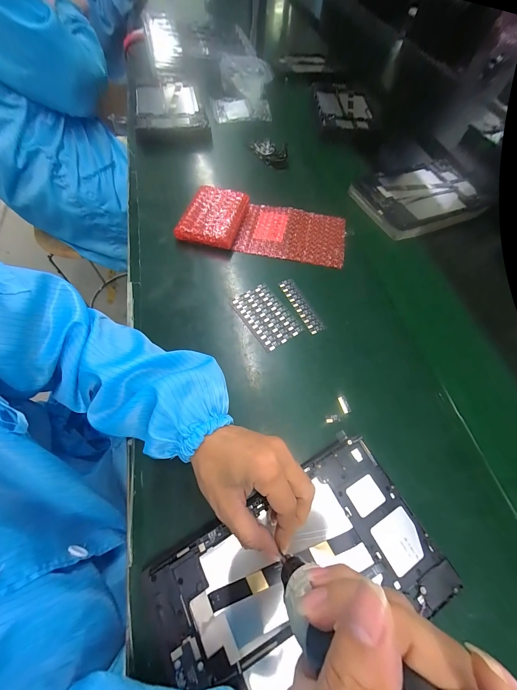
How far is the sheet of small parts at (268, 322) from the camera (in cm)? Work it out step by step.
Edges: (247, 291), (287, 342)
Actual span: about 9.3 cm
Span in the image = sqrt((287 - 247)^2 + (342 - 291)^2) = 65 px
Focal length: about 260 px
Depth = focal length * actual span / span in the image = 260 * 9.3 / 65 = 37.2 cm
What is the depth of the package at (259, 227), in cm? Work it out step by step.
Edges: (184, 211), (345, 243)
Actual span: about 27.8 cm
Span in the image = sqrt((345 - 184)^2 + (243 - 211)^2) = 164 px
Depth = focal length * actual span / span in the image = 260 * 27.8 / 164 = 44.1 cm
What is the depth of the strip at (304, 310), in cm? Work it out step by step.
Edges: (283, 281), (319, 332)
Actual span: about 9.3 cm
Span in the image = sqrt((319 - 283)^2 + (332 - 281)^2) = 62 px
Depth = focal length * actual span / span in the image = 260 * 9.3 / 62 = 39.0 cm
